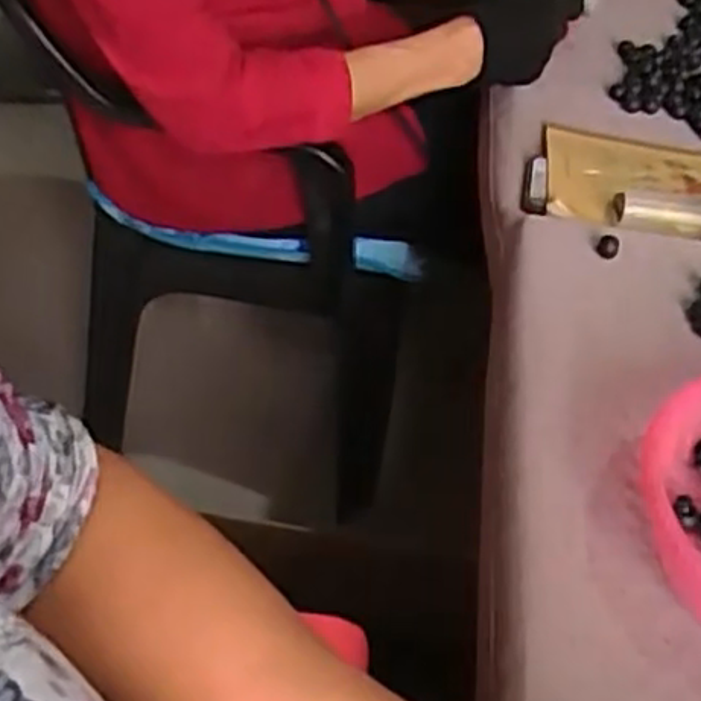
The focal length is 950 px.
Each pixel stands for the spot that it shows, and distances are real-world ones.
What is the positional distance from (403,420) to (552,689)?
812 mm

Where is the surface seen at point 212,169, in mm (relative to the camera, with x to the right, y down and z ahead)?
(-115, -153, 828)

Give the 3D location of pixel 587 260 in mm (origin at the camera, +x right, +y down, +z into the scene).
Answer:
(159, -59, 623)

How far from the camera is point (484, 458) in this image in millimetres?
516

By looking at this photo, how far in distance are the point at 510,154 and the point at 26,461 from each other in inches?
20.63

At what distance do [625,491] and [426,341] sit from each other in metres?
0.684

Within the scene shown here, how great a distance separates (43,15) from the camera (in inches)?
30.05

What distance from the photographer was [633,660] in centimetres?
40.8

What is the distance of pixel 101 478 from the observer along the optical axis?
382 millimetres

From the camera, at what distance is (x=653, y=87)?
0.820 metres

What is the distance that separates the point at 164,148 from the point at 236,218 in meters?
0.102

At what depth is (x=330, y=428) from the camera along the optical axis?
1.263 meters

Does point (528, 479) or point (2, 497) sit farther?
point (528, 479)

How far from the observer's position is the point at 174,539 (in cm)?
36.9

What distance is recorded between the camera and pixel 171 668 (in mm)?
341

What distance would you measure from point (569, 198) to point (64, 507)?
437 millimetres

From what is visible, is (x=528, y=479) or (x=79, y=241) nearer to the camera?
(x=528, y=479)

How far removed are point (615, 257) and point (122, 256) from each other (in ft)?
1.819

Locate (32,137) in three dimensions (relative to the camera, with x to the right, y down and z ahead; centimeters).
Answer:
(-55.1, -37.0, 173.3)

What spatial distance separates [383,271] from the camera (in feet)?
3.041

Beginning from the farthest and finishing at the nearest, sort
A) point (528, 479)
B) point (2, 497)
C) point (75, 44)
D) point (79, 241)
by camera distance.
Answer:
point (79, 241) → point (75, 44) → point (528, 479) → point (2, 497)

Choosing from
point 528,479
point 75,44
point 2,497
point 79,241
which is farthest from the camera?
point 79,241
